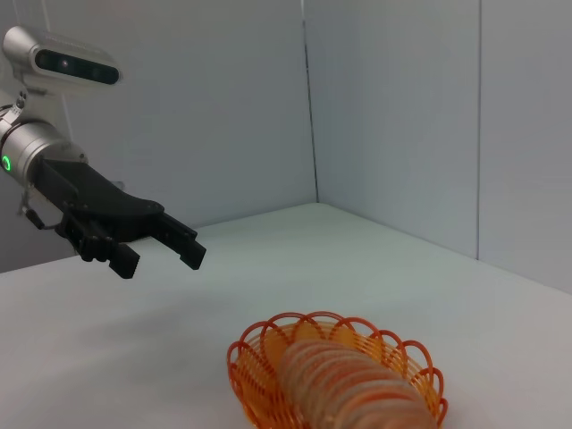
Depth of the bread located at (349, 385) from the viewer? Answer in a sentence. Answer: The camera is separated from the bread located at (349, 385) by 12.8 in.
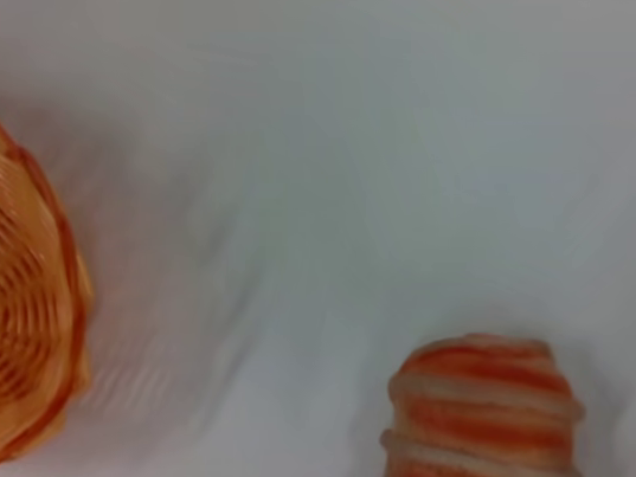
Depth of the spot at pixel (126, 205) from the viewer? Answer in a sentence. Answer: The camera is separated from the spot at pixel (126, 205) by 11.4 in.
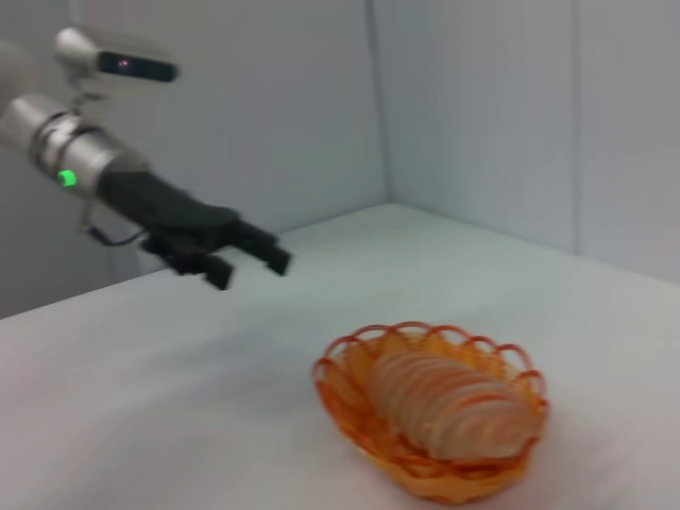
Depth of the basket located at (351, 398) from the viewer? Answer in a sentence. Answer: The camera is separated from the basket located at (351, 398) by 18.0 in.
